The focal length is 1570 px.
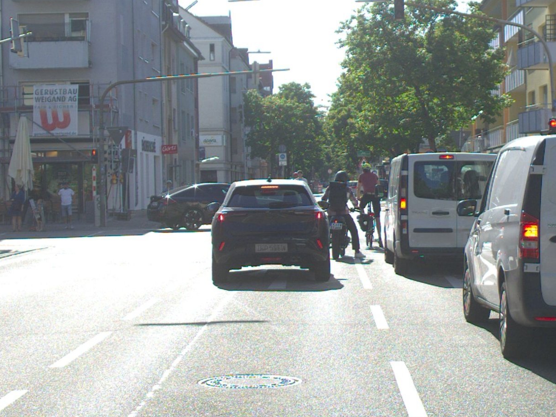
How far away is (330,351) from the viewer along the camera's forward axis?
45.5ft

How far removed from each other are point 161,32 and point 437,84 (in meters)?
14.3

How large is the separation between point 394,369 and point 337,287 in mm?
9353

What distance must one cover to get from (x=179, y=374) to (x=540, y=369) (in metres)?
2.86

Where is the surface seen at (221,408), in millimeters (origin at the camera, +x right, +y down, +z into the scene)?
(-363, 1285, 10213)

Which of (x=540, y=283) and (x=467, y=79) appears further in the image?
(x=467, y=79)

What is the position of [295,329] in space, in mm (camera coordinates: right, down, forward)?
(178, 1208, 15765)

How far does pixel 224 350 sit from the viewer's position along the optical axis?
13.9m

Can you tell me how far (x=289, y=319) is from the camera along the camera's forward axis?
16804 mm

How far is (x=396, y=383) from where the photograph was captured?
11.4 metres

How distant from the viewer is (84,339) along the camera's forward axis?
15.4 meters

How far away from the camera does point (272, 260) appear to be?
2306 centimetres

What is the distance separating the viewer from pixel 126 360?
1327 cm

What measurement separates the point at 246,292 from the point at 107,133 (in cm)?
4521

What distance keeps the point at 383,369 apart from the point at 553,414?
253 cm

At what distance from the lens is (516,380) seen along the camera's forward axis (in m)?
11.6

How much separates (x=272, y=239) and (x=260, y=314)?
17.6ft

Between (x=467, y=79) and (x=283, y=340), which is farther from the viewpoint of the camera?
(x=467, y=79)

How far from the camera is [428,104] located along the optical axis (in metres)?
74.2

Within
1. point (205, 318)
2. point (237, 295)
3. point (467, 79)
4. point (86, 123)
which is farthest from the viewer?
point (467, 79)

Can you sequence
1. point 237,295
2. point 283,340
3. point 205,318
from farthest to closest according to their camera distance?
point 237,295 > point 205,318 > point 283,340

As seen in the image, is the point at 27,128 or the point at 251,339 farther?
the point at 27,128

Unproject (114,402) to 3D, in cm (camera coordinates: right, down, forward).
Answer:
(-111, 132, 1076)
